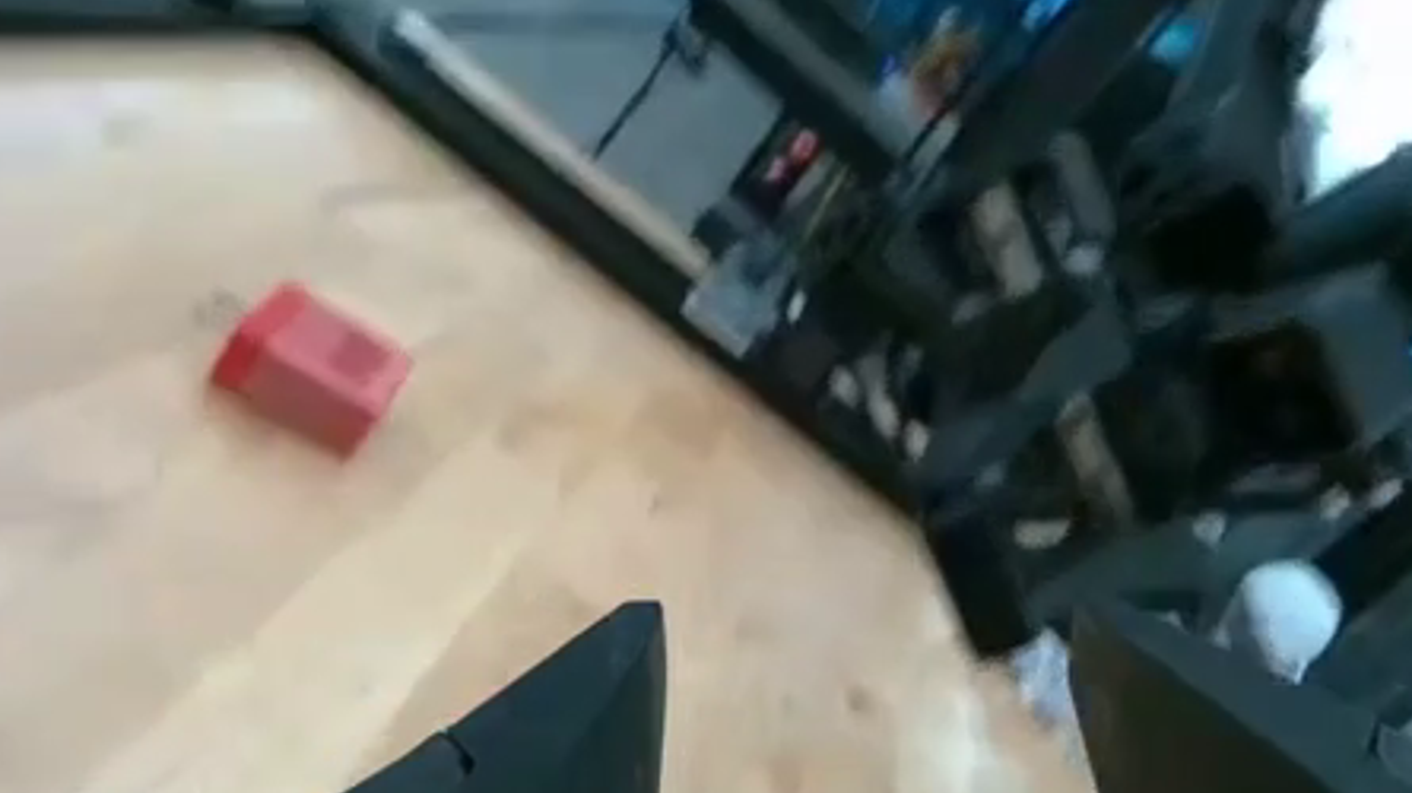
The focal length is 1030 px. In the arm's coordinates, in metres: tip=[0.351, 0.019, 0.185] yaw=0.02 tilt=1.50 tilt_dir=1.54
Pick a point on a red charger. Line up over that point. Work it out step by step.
Red charger: at (306, 363)
Spot straight below the gripper: below the picture
Error right in the picture ≈ -0.101 m
Error up in the picture ≈ 0.243 m
Picture right, in the arm's axes = (cos(yaw), sin(yaw)) = (cos(0.02), sin(0.02)) = (1.000, 0.020)
Picture up, in the arm's axes = (-sin(yaw), cos(yaw)) = (-0.020, 1.000)
Move = error right × picture right + error up × picture up = -0.101 × (1.000, 0.020) + 0.243 × (-0.020, 1.000) = (-0.106, 0.241) m
Target = tip + move = (0.351, 0.019) + (-0.106, 0.241) = (0.245, 0.260) m
Length of the move = √((-0.106)² + 0.241²) = 0.263 m
Lined up before the move (within 0.02 m)? 0.263 ≥ 0.02, so no
